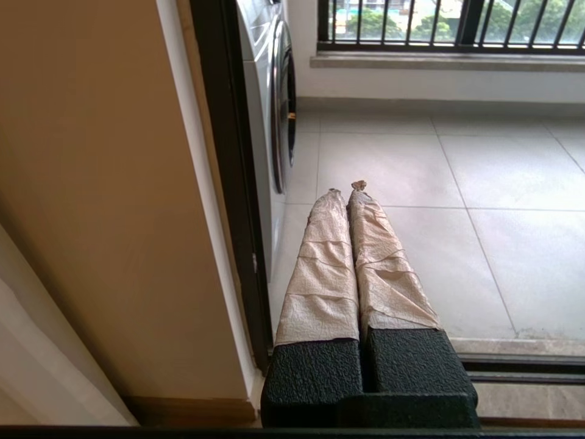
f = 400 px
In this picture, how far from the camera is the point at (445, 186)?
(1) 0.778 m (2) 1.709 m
(2) 1.709 m
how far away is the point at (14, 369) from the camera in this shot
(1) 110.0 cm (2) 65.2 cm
(2) 65.2 cm
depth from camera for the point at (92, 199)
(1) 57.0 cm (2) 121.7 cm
(1) 57.0 cm
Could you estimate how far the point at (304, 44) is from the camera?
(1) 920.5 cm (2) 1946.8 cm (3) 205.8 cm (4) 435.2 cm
(3) 205.8 cm
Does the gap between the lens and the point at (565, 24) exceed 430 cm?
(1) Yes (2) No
(2) No
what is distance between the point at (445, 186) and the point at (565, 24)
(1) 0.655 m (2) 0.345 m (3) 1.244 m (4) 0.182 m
(3) 1.244 m
